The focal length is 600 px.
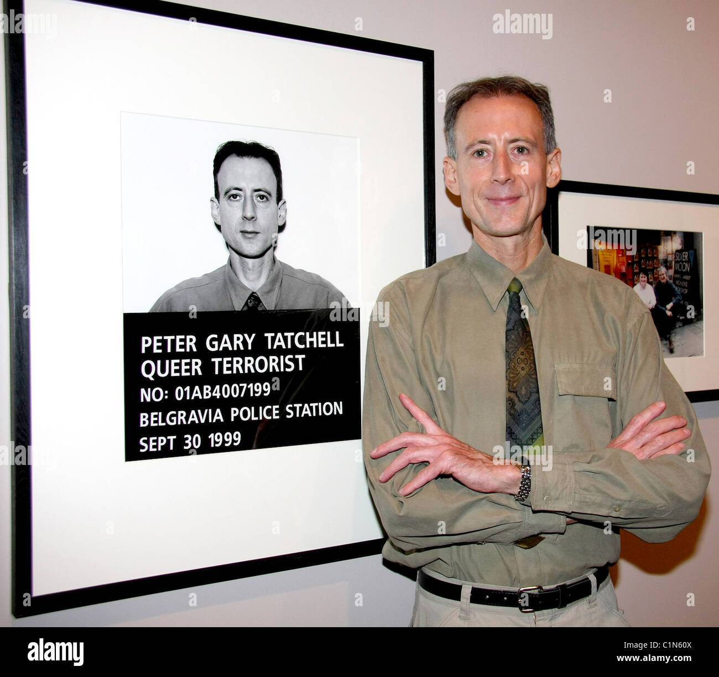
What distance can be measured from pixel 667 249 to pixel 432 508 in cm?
120

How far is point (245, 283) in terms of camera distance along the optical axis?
51.3 inches

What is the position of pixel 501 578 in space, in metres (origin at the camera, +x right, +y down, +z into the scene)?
(0.29, 0.48, 1.20)

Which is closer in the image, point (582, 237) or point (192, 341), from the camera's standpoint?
point (192, 341)

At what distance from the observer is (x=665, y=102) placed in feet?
6.05

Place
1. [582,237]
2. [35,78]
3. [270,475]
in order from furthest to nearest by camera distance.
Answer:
[582,237] → [270,475] → [35,78]

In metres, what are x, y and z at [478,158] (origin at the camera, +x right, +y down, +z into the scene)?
(0.26, -0.39, 1.31)

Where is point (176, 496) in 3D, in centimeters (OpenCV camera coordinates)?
(-38, 33, 125)

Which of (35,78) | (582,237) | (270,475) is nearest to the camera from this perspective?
(35,78)

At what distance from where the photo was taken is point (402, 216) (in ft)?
4.83

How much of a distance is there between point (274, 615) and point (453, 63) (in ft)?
4.66

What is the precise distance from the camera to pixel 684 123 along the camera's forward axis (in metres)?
1.88

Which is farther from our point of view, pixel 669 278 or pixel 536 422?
pixel 669 278

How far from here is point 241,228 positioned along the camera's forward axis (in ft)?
4.25

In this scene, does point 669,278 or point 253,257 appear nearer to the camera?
point 253,257

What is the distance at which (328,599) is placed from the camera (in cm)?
143

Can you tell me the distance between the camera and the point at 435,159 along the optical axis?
59.7 inches

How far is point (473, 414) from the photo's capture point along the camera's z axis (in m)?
1.26

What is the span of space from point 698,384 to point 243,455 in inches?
55.4

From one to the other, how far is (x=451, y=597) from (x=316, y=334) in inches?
24.7

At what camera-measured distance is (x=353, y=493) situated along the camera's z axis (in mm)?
1421

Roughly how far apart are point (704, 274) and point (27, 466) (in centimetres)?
191

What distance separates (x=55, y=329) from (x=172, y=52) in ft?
2.00
